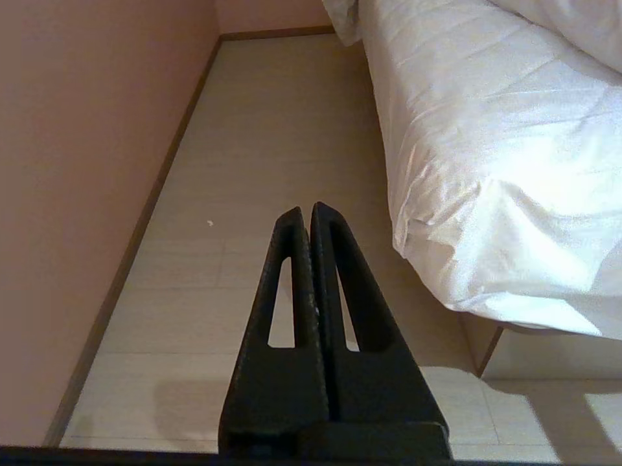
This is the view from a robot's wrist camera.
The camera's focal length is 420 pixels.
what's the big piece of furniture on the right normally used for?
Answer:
sleeping on
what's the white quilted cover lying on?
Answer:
It's lying on the bed.
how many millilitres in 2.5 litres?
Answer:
2500 ml
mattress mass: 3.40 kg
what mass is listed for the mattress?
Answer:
3.40 kg
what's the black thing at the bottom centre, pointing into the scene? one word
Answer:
gripper
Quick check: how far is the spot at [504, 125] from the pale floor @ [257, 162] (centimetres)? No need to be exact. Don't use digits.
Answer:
ninety-six centimetres
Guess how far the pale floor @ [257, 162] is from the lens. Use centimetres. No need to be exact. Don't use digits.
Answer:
one hundred forty-one centimetres
